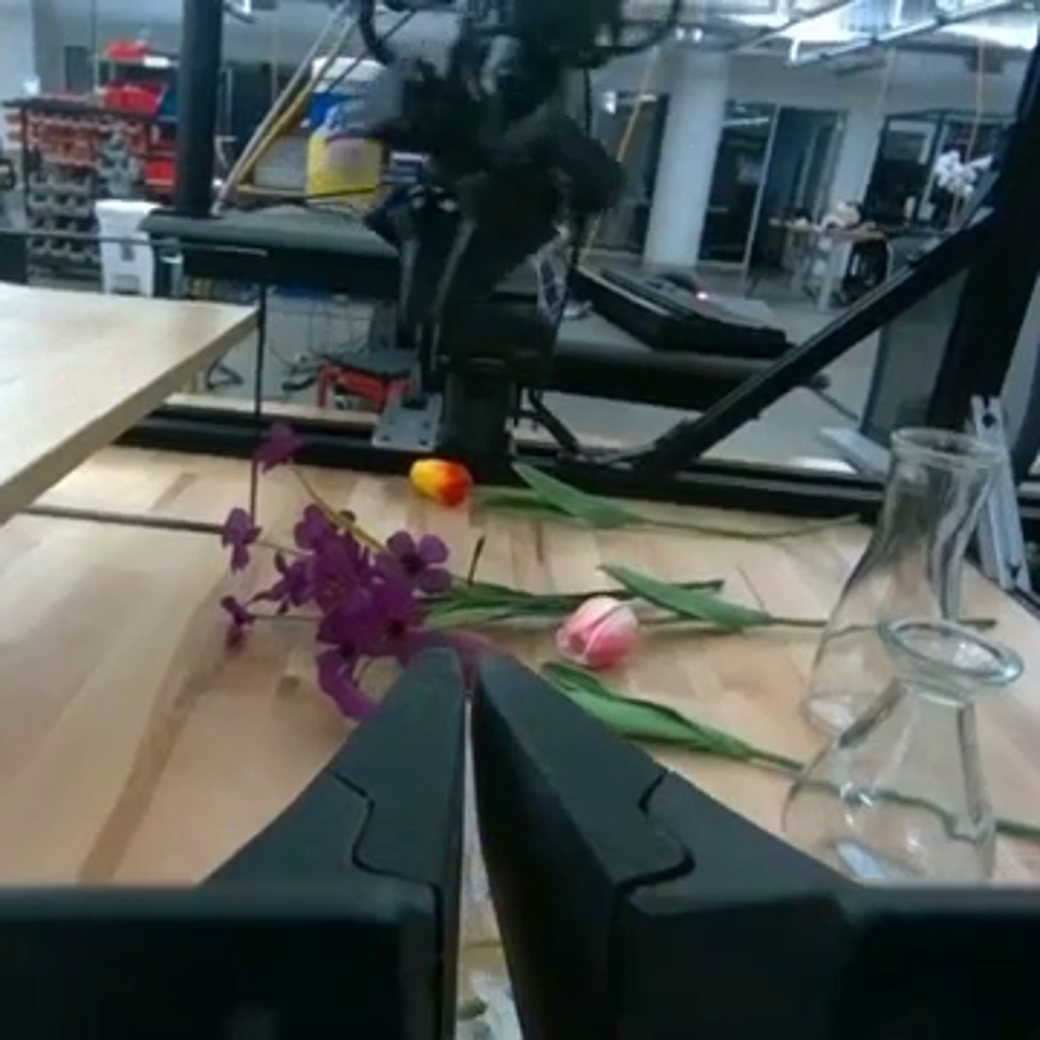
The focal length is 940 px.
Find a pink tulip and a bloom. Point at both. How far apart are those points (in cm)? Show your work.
Pink tulip: at (596, 637), depth: about 47.7 cm
Bloom: at (437, 475), depth: about 69.1 cm
Difference in the image plane: about 11.7 cm
Depth difference = 69.1 - 47.7 = 21.4 cm
Straight-line distance = sqrt(difference in the image plane^2 + depth difference^2) = sqrt(11.7^2 + 21.4^2) = 24.4 cm
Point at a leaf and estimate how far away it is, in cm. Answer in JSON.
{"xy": [694, 605], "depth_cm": 54.5}
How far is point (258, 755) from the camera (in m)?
0.398
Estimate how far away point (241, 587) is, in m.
0.543
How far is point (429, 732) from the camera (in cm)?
8.2
